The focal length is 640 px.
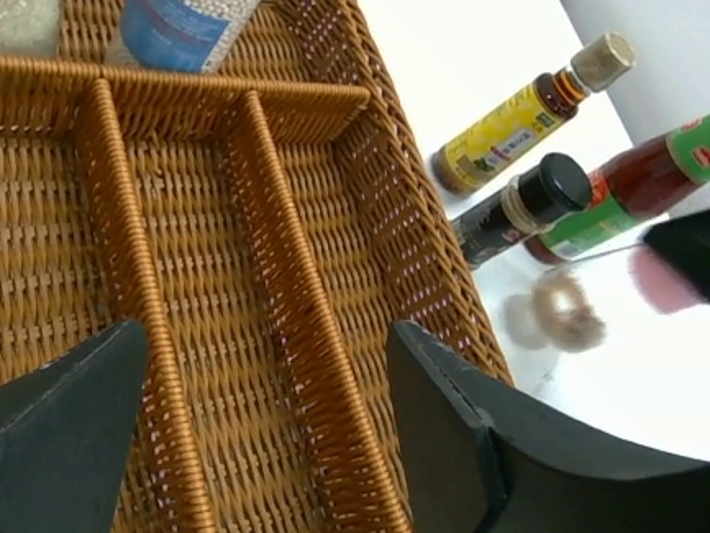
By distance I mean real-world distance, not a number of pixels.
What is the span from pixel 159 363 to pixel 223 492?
0.083 meters

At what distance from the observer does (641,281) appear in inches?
15.87

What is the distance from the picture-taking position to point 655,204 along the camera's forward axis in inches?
18.08

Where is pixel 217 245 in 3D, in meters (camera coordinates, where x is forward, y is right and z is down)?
(0.351, -0.077, -0.012)

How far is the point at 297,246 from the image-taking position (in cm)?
31.8

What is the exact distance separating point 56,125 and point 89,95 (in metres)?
0.032

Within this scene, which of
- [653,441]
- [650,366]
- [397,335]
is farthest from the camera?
[650,366]

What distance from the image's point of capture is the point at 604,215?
478 mm

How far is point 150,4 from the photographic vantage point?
0.292 metres

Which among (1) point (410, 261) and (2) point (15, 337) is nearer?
(2) point (15, 337)

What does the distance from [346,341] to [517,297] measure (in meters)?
0.175

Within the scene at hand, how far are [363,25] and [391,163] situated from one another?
0.320 feet

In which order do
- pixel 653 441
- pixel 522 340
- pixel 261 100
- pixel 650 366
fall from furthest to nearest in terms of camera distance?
pixel 650 366, pixel 653 441, pixel 522 340, pixel 261 100

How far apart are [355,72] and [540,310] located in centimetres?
22.4

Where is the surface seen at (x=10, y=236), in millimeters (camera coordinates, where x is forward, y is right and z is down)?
(286, -163, -14)

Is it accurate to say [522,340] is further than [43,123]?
Yes

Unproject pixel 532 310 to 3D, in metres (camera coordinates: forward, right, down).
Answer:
(0.497, 0.132, 0.033)

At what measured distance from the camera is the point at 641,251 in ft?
1.311

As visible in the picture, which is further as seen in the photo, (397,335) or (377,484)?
(377,484)

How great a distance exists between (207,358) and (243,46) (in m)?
0.219

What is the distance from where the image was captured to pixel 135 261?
0.872ft

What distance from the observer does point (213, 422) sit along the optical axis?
307 millimetres

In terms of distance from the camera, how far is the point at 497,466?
2.93 inches
